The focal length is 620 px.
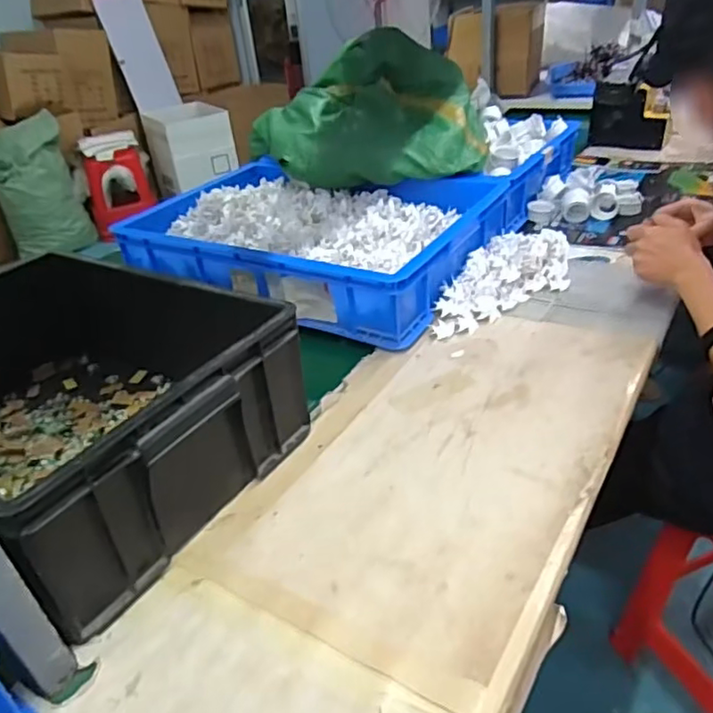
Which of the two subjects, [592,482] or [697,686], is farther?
[697,686]

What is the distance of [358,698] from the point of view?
469mm

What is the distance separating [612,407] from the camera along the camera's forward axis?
0.73m

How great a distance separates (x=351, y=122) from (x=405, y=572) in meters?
0.87

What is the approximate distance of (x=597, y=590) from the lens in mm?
1224

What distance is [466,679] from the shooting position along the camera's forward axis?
1.556 feet

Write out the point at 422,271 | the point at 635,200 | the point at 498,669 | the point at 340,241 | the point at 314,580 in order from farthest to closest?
the point at 635,200
the point at 340,241
the point at 422,271
the point at 314,580
the point at 498,669

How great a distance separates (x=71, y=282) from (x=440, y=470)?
23.26 inches

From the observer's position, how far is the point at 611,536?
48.52 inches

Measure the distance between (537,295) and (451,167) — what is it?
0.981 feet

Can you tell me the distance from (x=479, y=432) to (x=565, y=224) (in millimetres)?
672

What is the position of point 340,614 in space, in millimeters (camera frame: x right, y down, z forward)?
(-14, 222, 532)

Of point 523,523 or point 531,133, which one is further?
point 531,133

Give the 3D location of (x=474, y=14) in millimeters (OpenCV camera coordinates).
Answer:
(380, -1098, 1992)

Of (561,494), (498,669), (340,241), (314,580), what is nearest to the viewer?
(498,669)

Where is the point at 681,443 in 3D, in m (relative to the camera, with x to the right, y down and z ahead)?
(0.483, 0.129, 0.921)

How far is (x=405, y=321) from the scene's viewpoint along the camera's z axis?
88.3cm

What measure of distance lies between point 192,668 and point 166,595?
81 mm

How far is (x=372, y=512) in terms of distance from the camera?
632 mm

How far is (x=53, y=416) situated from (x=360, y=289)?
43.8cm

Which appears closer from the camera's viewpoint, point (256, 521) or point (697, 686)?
point (256, 521)

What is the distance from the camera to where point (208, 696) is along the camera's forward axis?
48.6 centimetres

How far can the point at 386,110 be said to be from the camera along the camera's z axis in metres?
1.18
